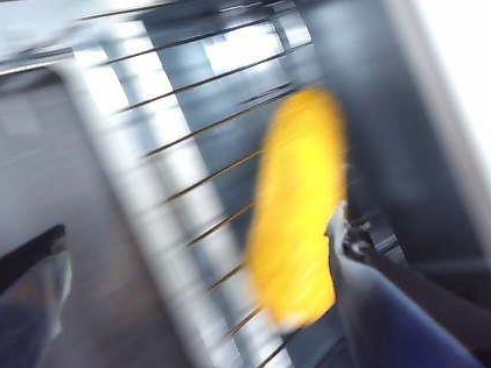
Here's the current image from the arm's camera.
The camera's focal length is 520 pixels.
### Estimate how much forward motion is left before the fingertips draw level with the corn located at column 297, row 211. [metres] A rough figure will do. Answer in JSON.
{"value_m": 0.11}

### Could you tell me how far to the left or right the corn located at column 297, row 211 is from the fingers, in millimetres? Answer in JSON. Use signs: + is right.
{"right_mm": 47}

